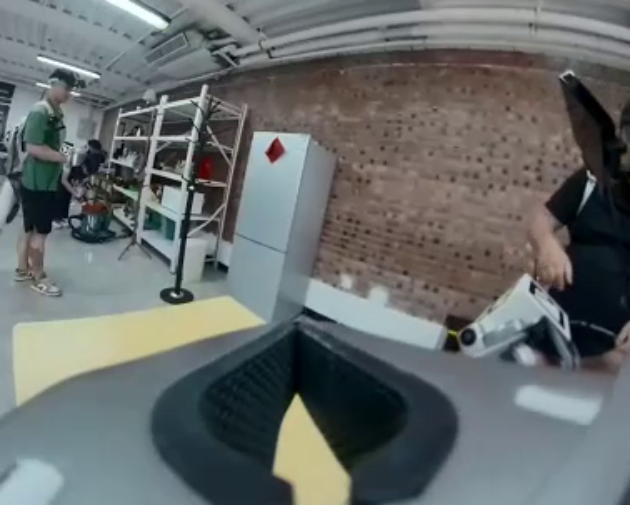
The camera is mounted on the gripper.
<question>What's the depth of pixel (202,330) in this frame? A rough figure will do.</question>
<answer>0.6 m.</answer>
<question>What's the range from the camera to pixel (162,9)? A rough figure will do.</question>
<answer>1.7 m.</answer>
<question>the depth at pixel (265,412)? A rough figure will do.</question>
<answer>0.1 m.</answer>
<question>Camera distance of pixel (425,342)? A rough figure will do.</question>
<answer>1.9 m.</answer>
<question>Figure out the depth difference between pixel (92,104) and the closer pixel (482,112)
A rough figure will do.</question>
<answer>2.4 m.</answer>
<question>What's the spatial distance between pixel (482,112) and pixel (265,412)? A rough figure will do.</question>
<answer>2.2 m.</answer>
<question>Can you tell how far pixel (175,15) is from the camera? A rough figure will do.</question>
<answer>1.7 m.</answer>
